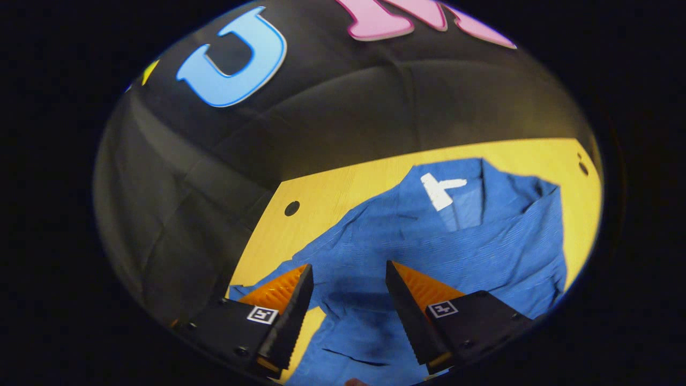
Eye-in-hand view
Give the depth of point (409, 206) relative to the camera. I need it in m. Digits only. 0.29
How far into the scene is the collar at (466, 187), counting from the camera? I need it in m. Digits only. 0.25
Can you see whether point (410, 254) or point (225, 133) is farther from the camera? point (225, 133)
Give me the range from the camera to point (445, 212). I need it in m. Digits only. 0.25
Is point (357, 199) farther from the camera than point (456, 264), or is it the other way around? point (357, 199)
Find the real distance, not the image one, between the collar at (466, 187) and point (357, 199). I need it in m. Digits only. 0.23
